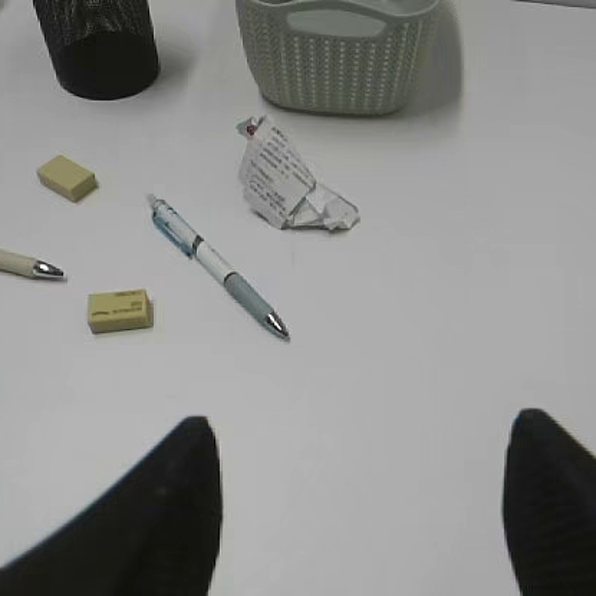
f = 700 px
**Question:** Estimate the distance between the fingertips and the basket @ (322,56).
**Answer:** ~42.0 cm

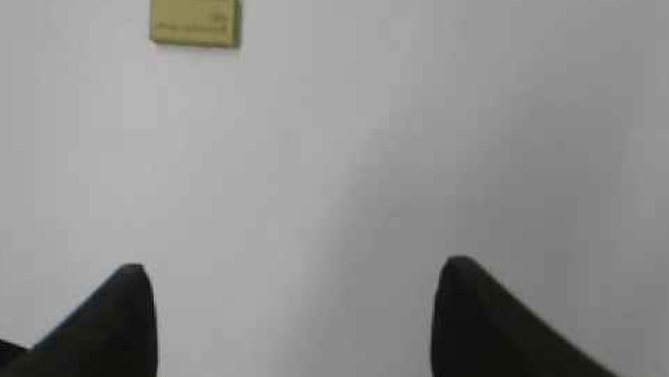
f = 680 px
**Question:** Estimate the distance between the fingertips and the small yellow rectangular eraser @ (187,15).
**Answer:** ~16.1 cm

